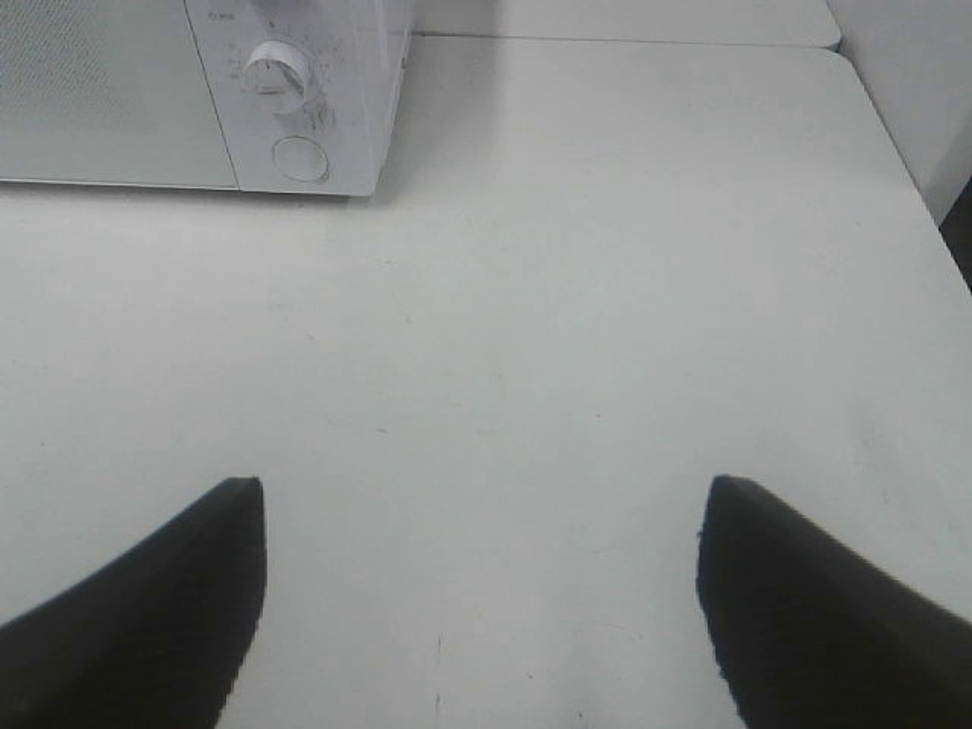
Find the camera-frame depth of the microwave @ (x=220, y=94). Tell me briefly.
Looks like 46.4 cm.

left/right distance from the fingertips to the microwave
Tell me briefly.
15.2 cm left to line up with the microwave.

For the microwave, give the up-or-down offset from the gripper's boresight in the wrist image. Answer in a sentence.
Jog 4.4 cm up.

